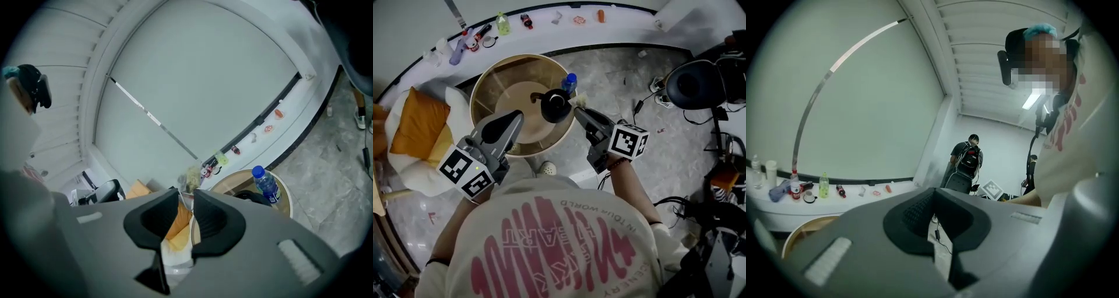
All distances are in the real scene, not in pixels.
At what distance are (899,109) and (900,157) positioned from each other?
67.9 cm

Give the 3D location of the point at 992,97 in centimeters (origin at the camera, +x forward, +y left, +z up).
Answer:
(182.8, -149.5, 128.3)

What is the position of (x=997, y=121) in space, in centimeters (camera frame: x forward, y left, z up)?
(239.5, -201.0, 81.2)

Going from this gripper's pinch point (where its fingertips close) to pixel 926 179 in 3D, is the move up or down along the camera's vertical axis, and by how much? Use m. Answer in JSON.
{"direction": "down", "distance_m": 0.632}

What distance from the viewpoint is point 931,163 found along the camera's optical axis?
1.851 meters

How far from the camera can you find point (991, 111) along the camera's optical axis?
2366 millimetres

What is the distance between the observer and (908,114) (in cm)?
117.8

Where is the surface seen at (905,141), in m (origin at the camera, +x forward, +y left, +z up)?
(1.283, 0.431, 0.084)

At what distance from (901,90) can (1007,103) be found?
99.30 inches

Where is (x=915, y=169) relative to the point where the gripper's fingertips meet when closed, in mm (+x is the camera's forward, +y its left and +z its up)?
(1613, 399, -416)

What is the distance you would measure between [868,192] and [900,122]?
3.045 ft

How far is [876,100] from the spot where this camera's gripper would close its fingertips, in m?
0.991

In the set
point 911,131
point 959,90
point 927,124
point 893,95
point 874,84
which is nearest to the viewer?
point 874,84

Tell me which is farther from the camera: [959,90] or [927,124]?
[959,90]

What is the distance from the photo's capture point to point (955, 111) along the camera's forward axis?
2.533m

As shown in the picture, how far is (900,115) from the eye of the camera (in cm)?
106.3

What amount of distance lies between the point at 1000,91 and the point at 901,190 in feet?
9.382

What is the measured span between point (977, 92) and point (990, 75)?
2.024ft

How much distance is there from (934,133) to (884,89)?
1.273m

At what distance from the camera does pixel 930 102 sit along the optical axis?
1591mm

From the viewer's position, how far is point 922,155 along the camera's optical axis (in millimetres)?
1812

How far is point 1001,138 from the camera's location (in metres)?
2.254

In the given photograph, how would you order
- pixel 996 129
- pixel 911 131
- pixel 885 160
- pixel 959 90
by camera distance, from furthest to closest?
pixel 996 129, pixel 959 90, pixel 911 131, pixel 885 160

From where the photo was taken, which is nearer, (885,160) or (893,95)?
(893,95)

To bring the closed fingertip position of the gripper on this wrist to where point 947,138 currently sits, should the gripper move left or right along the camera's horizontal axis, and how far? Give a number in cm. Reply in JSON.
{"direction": "right", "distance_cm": 36.8}

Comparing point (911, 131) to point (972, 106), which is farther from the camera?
point (972, 106)

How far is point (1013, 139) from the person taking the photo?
2.108 m
